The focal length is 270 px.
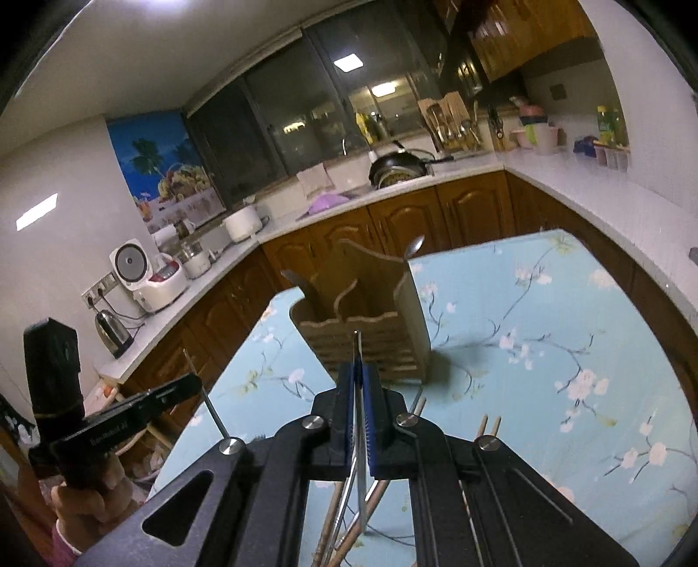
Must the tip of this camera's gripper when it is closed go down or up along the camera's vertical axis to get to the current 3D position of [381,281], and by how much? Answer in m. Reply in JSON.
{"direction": "up", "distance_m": 0.058}

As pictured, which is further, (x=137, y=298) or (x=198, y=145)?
(x=198, y=145)

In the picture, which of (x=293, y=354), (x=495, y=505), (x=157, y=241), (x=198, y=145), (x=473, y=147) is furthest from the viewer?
(x=198, y=145)

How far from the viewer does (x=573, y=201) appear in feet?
1.491

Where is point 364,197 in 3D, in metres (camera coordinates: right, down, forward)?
(0.051, -0.502, 1.274)

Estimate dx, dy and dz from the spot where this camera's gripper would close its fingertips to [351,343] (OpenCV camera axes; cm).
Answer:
(-0.5, 1.8, 19.5)

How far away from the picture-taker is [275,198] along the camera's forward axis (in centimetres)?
193.3

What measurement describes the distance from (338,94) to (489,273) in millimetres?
1805

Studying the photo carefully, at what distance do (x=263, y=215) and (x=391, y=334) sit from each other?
79.61 inches

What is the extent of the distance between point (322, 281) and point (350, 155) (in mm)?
1578

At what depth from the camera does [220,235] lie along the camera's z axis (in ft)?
6.044

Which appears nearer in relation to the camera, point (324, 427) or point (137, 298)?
point (324, 427)

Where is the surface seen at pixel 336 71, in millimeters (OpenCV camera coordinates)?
(-130, -1629, 1411)

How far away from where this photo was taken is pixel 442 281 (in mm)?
497

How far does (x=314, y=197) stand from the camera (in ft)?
6.040

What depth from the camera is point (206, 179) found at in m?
1.976

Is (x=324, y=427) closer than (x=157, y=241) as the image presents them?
Yes

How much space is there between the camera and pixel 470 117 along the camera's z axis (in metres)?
1.192

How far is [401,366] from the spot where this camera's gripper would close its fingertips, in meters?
0.209

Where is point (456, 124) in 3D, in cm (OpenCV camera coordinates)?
(57.7, -98.5, 120.9)

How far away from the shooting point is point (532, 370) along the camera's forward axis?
0.866ft

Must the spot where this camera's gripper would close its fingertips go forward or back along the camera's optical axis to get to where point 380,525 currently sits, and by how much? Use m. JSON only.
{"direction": "forward", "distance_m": 0.062}

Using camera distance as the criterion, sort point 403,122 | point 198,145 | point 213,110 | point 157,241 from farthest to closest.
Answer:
point 198,145 > point 213,110 > point 403,122 > point 157,241

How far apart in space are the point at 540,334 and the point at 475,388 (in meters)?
0.122

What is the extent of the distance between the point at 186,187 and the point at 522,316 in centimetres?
235.9

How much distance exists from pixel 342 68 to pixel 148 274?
6.168 ft

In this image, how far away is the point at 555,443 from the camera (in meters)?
0.181
